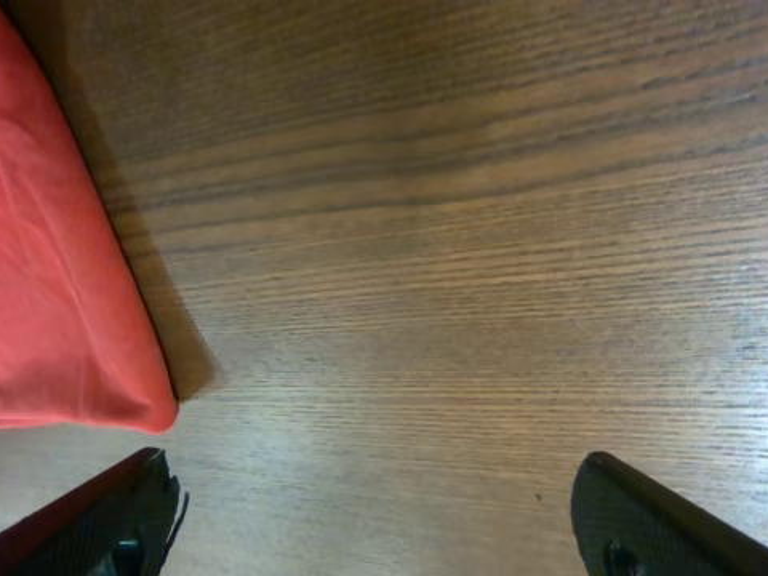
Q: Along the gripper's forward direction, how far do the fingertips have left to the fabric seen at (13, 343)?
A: 140 millimeters
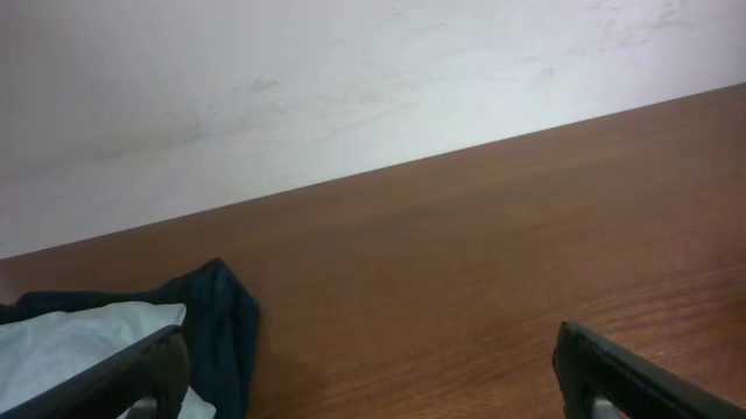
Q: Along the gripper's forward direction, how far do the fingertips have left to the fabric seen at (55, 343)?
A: 98 millimeters
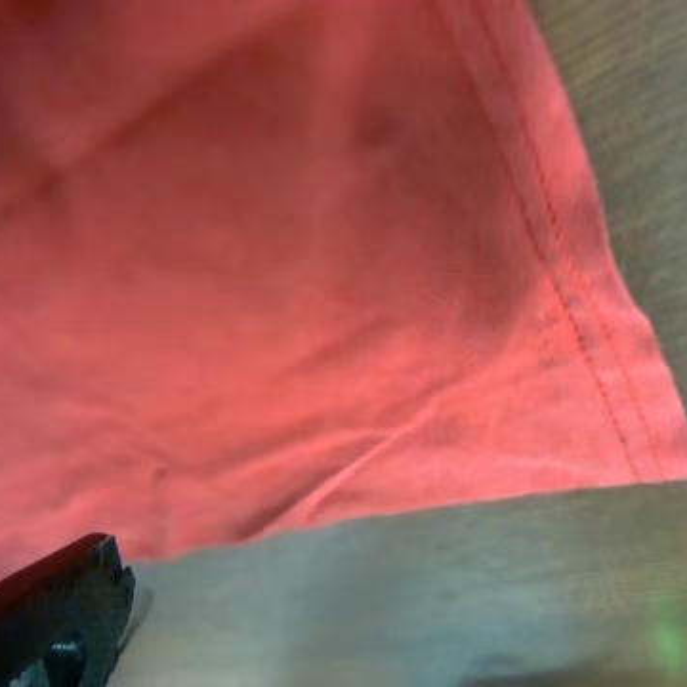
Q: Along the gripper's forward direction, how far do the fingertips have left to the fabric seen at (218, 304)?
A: 76 millimeters
